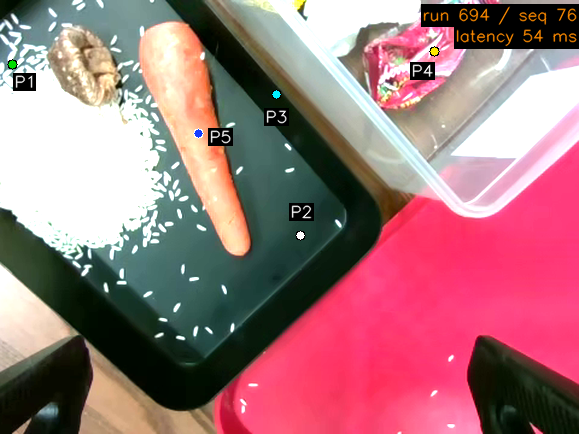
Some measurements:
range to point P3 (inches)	10
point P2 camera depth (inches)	11
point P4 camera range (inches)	11
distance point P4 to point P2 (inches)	6
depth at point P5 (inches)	9
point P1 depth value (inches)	10
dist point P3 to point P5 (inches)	2
